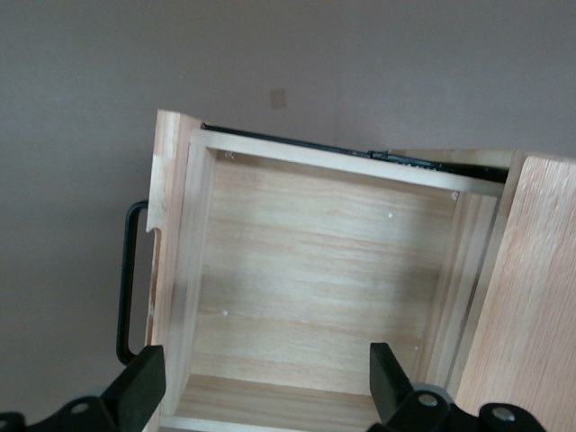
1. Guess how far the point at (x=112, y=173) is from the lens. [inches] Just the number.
22.3
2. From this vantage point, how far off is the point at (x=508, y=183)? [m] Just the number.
0.266
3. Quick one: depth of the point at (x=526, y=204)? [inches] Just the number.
10.2
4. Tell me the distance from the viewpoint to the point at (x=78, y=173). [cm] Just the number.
56.3
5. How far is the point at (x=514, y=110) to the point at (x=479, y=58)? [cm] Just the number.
10.3
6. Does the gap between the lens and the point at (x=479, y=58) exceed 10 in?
Yes.
